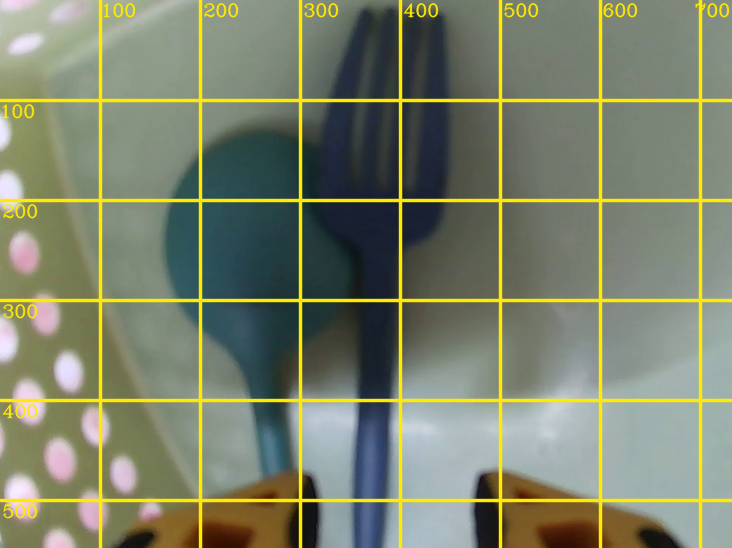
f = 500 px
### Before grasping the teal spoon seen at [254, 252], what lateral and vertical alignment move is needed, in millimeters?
Go 28 millimeters left and 44 millimeters up.

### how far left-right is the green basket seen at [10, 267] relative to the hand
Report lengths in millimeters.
About 86 millimeters left, I think.

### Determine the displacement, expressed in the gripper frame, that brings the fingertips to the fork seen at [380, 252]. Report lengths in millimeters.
Estimate: 5 millimeters left, 43 millimeters up and 24 millimeters forward.

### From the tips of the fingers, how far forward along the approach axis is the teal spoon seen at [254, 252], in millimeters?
22 millimeters from the fingertips.

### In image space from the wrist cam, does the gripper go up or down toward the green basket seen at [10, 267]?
Direction: up.

